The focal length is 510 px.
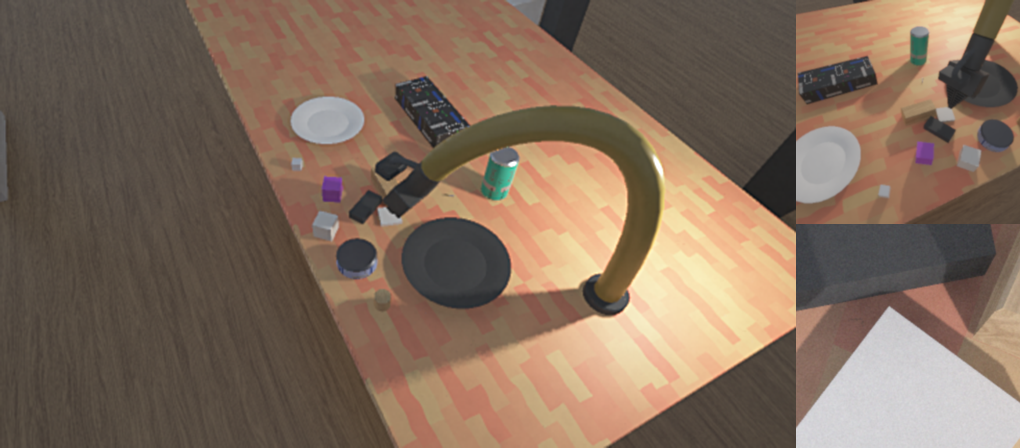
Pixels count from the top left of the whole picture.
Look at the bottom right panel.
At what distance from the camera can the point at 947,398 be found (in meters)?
0.133

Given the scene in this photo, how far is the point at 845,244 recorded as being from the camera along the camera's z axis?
12.6 cm

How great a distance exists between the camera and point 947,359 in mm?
134

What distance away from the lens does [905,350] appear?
0.442 ft
